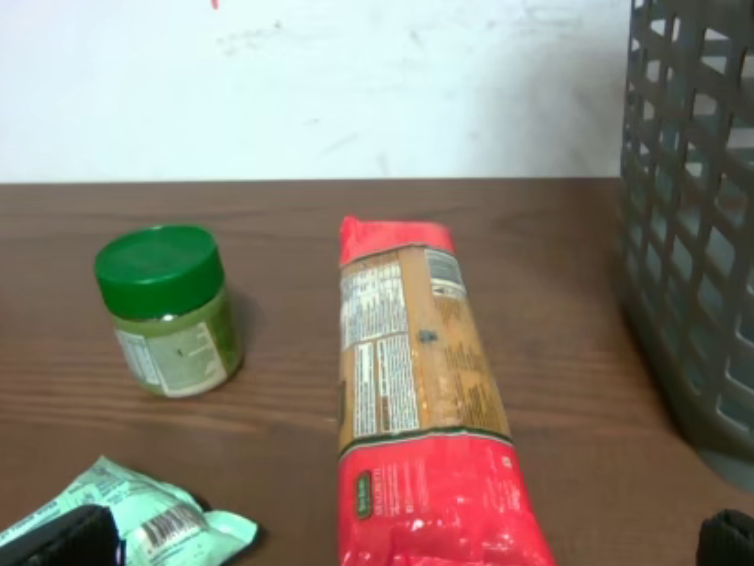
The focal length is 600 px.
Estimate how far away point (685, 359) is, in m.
0.302
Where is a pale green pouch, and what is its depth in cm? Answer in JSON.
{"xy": [180, 539], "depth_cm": 24.0}
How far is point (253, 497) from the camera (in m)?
0.295
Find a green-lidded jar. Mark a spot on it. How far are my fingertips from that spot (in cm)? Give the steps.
Where the fingertips would meet: at (401, 541), depth ≈ 9.5 cm
Green-lidded jar: at (160, 266), depth ≈ 31.8 cm
Forward = object depth − fingertip depth = 31.8 − 9.5 = 22.3 cm
Right of the fingertips ≈ -13.1 cm
Down from the fingertips ≈ -6.8 cm
Distance = √(forward² + right² + down²) = √(22.3² + (-13.1)² + (-6.8)²) = 26.7 cm
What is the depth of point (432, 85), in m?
0.557
